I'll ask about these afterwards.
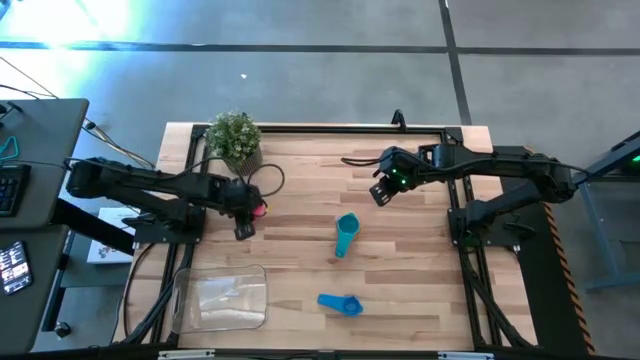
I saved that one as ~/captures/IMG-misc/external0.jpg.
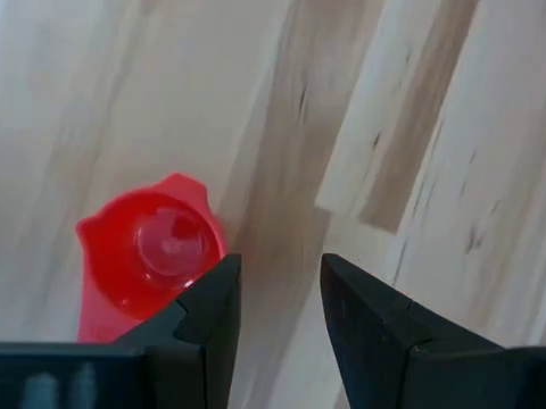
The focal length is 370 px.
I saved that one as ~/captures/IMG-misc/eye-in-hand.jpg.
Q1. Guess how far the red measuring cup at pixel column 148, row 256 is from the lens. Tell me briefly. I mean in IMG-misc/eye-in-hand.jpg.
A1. Estimated at 17.8cm.

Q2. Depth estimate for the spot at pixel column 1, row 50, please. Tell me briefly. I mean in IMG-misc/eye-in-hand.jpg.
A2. Roughly 17.4cm from the viewpoint.

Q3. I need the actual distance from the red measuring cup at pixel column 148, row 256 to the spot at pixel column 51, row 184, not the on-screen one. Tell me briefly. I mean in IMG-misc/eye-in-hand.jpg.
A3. Roughly 6.1cm in a straight line.

